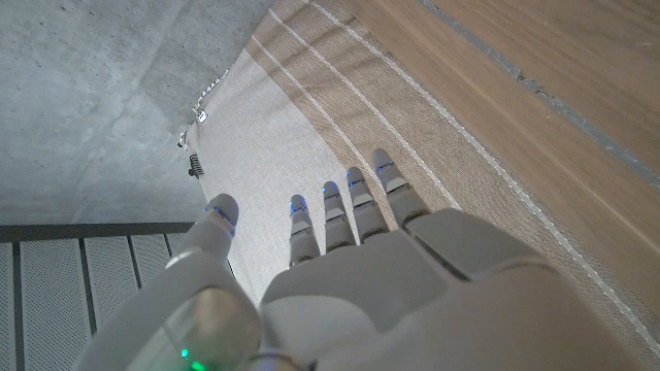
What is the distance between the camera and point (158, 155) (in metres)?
1.06

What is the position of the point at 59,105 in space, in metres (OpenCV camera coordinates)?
(-0.843, -0.249, 0.734)

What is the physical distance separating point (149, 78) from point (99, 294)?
35.21 inches

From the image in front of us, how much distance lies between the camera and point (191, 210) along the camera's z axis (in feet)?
4.86

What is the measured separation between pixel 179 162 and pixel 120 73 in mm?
463

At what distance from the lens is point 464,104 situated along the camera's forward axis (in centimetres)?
43.1

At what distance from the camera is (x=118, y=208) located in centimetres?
115.6

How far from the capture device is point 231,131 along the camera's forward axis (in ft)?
2.92

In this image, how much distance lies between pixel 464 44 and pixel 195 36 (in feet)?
2.84

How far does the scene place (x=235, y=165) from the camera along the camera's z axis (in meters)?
0.86

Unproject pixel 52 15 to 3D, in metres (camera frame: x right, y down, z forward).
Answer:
(-0.694, -0.409, 0.590)

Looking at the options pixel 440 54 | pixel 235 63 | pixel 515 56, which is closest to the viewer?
pixel 515 56

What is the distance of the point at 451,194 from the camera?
494 mm

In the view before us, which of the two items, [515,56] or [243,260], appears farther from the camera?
[243,260]

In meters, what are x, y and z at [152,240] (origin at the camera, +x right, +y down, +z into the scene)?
(-0.985, 0.261, 1.315)

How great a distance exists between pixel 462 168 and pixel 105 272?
1500 millimetres

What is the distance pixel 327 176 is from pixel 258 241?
0.32m

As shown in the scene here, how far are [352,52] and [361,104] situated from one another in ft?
0.52

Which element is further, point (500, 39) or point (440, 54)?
point (440, 54)

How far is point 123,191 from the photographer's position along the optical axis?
1101 mm

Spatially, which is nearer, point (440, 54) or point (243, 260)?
point (440, 54)

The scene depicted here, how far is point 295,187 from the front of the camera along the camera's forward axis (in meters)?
0.71

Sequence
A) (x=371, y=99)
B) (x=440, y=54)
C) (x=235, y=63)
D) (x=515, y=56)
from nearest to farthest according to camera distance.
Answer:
(x=515, y=56)
(x=440, y=54)
(x=371, y=99)
(x=235, y=63)
